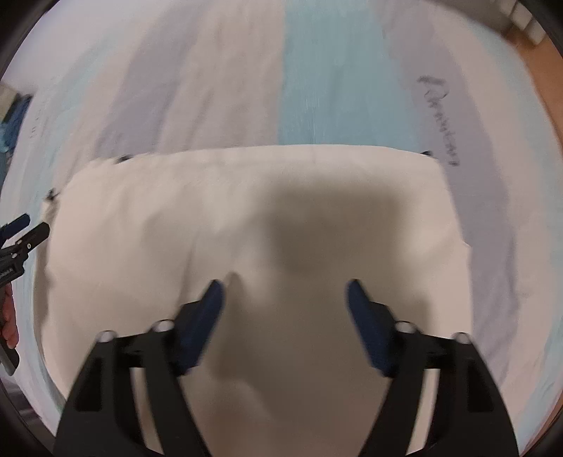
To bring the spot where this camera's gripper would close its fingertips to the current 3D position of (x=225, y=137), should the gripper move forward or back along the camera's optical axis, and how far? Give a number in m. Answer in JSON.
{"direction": "forward", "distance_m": 0.068}

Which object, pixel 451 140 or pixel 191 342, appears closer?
pixel 191 342

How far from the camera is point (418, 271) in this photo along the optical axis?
123 millimetres

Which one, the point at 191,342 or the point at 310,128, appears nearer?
the point at 191,342

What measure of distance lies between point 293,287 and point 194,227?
7.6 centimetres

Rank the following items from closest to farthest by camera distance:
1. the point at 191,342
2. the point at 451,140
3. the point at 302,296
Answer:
the point at 191,342
the point at 302,296
the point at 451,140

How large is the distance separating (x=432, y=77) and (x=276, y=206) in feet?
1.098

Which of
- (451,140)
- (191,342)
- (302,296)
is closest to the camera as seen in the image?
(191,342)

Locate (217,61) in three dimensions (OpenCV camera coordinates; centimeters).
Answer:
(-9.7, -24.4, 22.8)

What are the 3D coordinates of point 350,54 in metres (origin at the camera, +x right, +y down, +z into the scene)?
(0.097, -0.260, 0.226)

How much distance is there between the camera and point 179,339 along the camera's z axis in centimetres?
6.7

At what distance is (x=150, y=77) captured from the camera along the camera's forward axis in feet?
0.862

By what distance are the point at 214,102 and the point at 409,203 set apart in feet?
0.739

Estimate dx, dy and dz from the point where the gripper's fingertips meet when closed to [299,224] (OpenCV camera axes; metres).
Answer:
(0.008, -0.041, 0.007)

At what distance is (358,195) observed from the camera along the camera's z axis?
0.136 metres

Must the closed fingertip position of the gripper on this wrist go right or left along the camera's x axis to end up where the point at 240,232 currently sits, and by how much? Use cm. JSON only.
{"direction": "left", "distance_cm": 2.9}

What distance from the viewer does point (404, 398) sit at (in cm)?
4.0

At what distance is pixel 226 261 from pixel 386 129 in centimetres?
22.5

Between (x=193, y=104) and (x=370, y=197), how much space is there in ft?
0.740

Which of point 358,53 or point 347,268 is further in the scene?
point 358,53

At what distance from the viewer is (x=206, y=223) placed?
13.7cm

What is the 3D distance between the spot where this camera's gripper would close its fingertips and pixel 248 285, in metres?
0.024

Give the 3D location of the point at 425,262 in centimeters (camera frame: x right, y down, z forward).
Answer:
(9.6, 2.1, 12.4)

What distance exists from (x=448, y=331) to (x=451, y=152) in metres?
0.221

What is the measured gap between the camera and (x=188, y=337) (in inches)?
2.75

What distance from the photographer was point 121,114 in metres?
0.263

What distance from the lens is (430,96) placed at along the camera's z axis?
0.693ft
